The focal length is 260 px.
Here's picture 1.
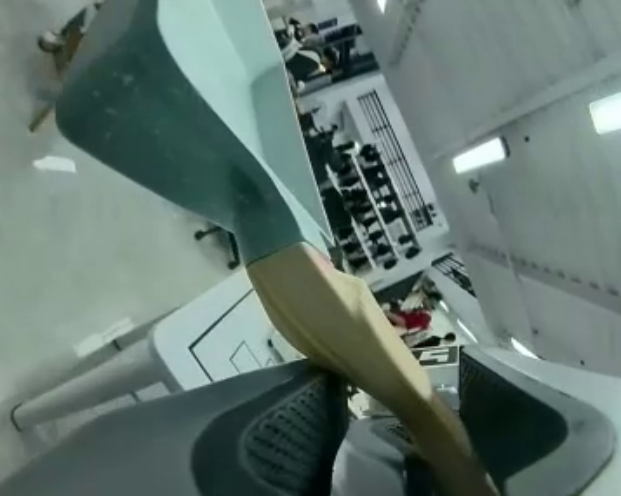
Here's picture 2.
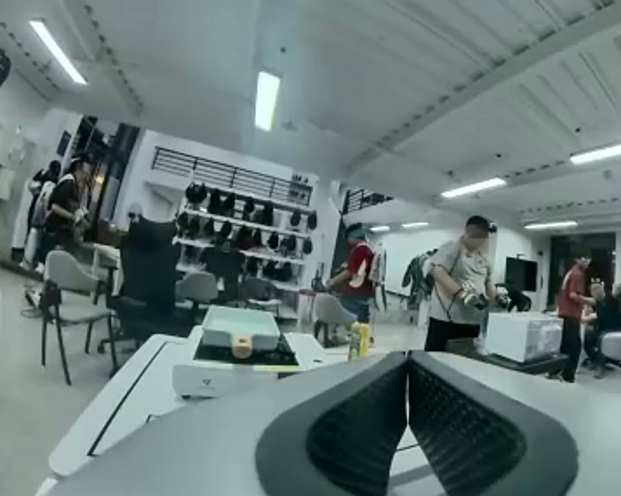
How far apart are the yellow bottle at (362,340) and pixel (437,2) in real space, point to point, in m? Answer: around 2.20 m
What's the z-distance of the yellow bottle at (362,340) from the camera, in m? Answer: around 0.75 m
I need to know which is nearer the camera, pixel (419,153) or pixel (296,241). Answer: pixel (419,153)
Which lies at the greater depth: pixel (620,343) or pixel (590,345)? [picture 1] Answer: pixel (590,345)
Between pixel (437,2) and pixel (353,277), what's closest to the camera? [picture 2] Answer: pixel (437,2)
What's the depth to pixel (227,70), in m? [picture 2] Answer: around 2.70 m
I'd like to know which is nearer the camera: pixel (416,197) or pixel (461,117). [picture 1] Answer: pixel (461,117)
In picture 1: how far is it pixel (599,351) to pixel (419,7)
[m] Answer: around 4.77 m
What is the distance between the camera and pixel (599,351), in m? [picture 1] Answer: around 1.66 m
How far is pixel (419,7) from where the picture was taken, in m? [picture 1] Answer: around 2.32 m
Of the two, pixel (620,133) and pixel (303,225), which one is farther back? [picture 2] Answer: pixel (303,225)
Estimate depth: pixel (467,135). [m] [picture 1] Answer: around 2.70 m
